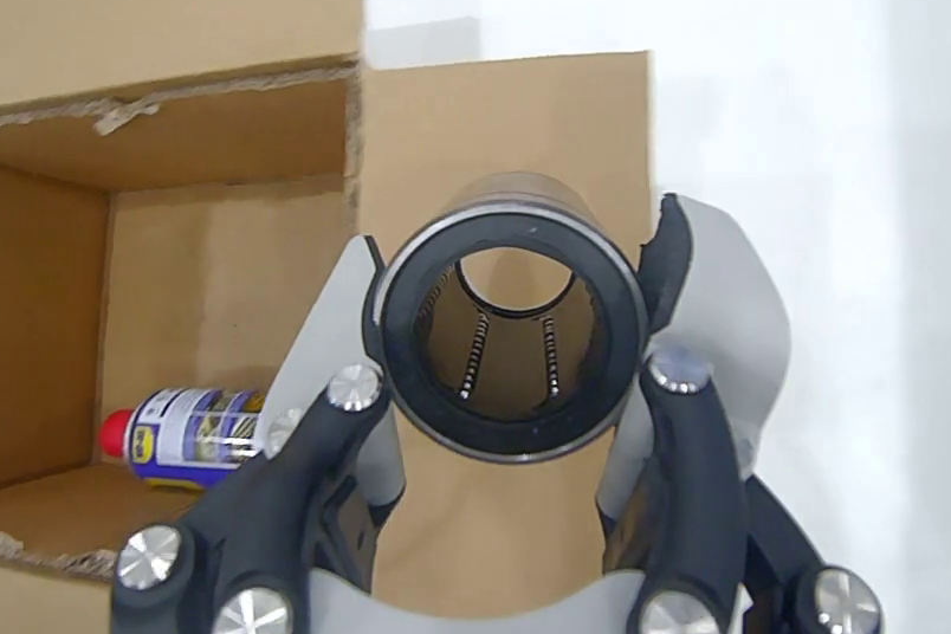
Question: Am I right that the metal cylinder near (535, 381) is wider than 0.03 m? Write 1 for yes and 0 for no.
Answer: 1

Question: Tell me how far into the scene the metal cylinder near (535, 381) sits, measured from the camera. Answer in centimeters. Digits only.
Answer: 11.9

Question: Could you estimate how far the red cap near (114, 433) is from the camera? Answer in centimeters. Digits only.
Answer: 37.0

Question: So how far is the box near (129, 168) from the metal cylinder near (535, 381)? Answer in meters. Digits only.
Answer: 0.387

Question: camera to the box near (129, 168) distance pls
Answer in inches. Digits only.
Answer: 15.2

